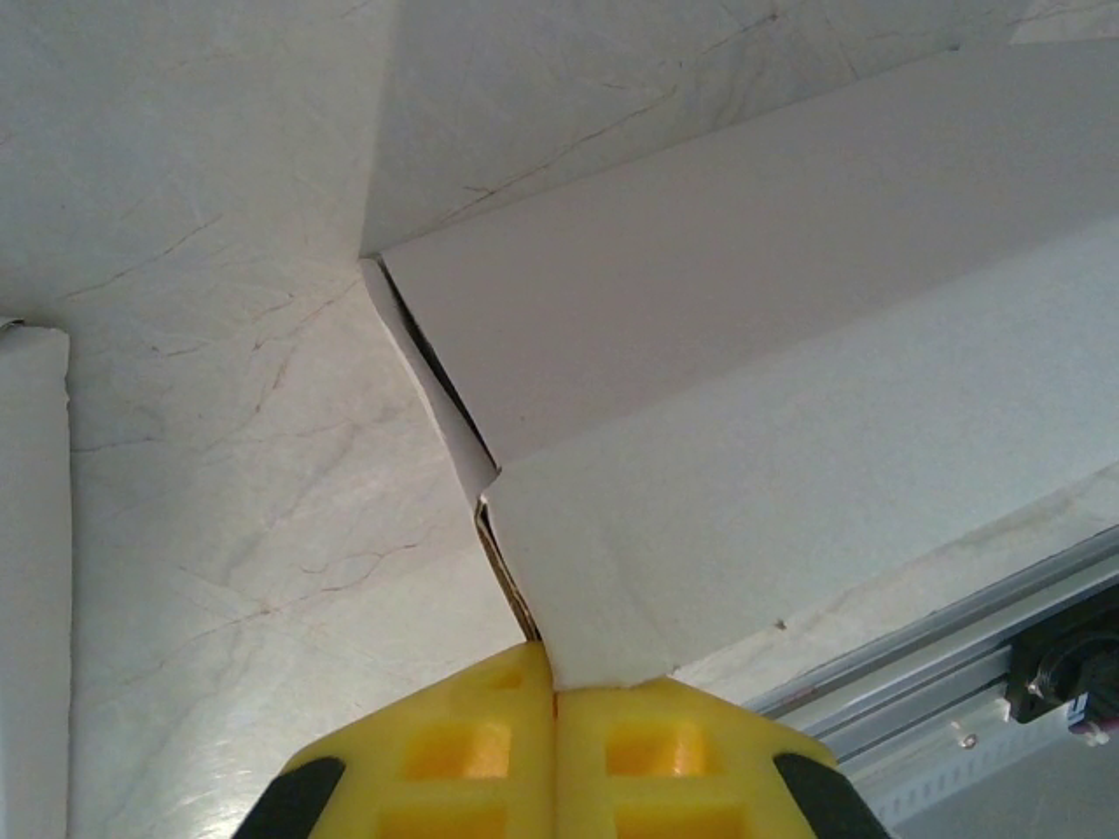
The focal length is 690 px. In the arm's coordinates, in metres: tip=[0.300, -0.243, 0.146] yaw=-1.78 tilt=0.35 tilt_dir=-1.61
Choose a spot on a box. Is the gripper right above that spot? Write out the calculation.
Box: at (740, 371)
Spot straight below the gripper: (404, 385)
Offset right in the picture ≈ 0.044 m
Offset up in the picture ≈ 0.031 m
Picture right, in the arm's axes = (cos(yaw), sin(yaw)) = (cos(-1.78), sin(-1.78)) = (-0.208, -0.978)
Picture up, in the arm's axes = (-sin(yaw), cos(yaw)) = (0.978, -0.208)
Move = offset right × picture right + offset up × picture up = 0.044 × (-0.208, -0.978) + 0.031 × (0.978, -0.208) = (0.021, -0.049) m
Target = tip + move = (0.300, -0.243) + (0.021, -0.049) = (0.321, -0.292) m
Length of the move = √(0.021² + (-0.049)²) = 0.053 m
Lined up (within 0.02 m)? 0.053 ≥ 0.02, so no
